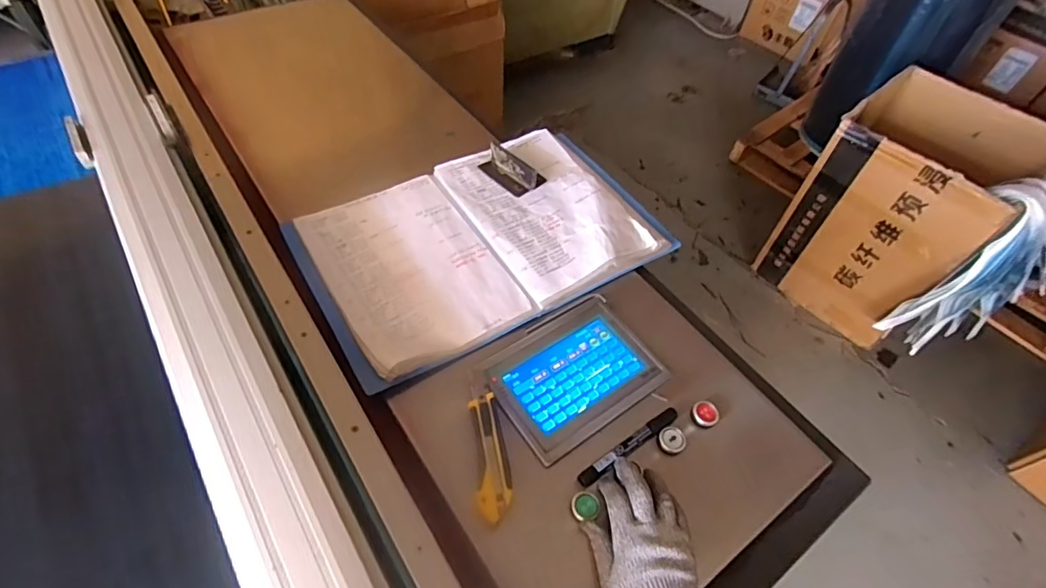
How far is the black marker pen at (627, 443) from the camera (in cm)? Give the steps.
Opposite edges: (579, 483), (676, 410)
Physical size across the line of sight ~ 13.2 cm
Size in the image = sqrt((676 - 579)**2 + (483 - 410)**2) = 121 px
Focal length ~ 510 px
Depth = focal length * physical size / size in the image = 510 * 13.2 / 121 = 55.6 cm
